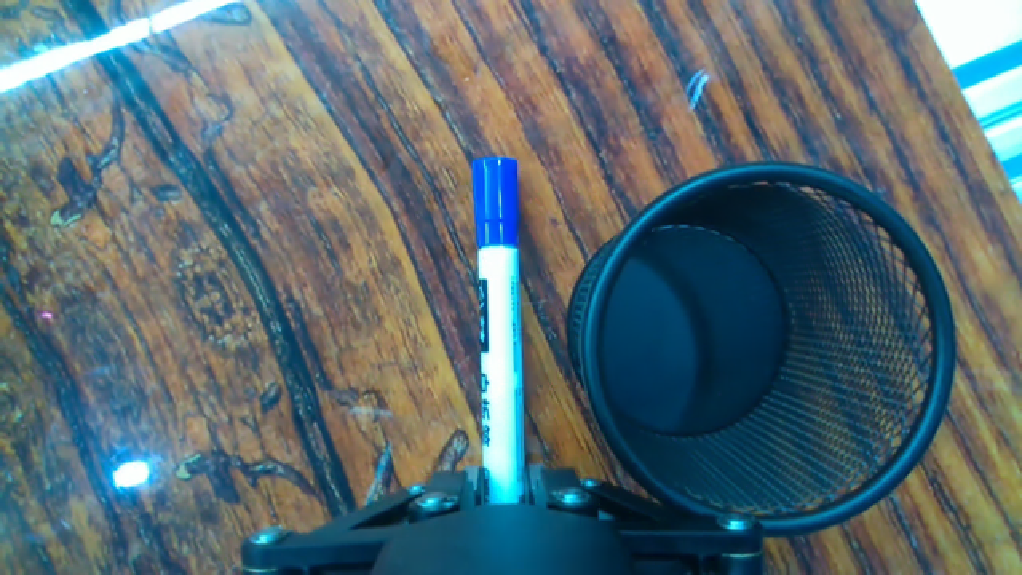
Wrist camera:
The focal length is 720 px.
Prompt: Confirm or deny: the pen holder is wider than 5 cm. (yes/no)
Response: yes

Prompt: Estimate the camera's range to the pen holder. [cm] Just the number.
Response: 26.6

